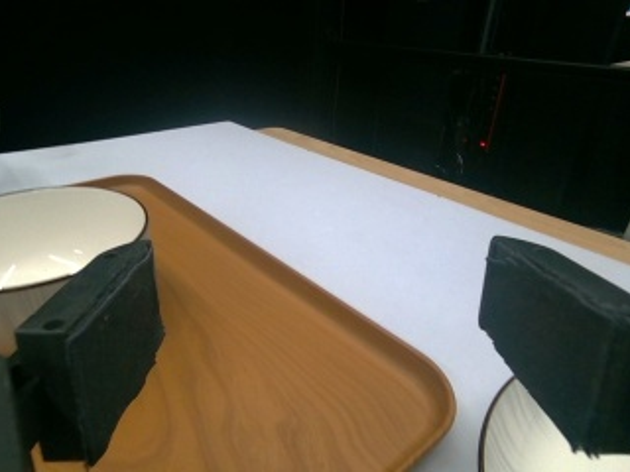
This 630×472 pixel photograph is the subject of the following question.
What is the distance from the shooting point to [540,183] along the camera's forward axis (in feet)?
5.453

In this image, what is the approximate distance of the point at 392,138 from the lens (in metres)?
1.653

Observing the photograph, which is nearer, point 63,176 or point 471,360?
point 471,360

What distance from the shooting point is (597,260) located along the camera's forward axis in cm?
35.2

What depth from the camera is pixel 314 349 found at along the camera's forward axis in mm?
235

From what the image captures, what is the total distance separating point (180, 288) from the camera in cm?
27.6

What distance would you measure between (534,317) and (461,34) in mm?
1568

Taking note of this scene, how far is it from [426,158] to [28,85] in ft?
4.340

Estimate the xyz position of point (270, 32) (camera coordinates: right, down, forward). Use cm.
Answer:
(-12.2, -55.4, 115.4)

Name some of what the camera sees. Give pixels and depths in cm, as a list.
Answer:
- plate (546, 447): 17.7 cm

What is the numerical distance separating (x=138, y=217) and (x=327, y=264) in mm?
141

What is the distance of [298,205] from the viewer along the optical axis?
1.366 feet

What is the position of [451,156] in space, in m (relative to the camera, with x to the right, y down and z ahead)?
(0.580, -0.341, 1.873)

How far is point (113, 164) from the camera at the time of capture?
1.602 ft

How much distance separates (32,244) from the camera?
245 millimetres

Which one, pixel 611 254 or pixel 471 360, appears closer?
pixel 471 360

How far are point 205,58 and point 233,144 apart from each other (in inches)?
20.96
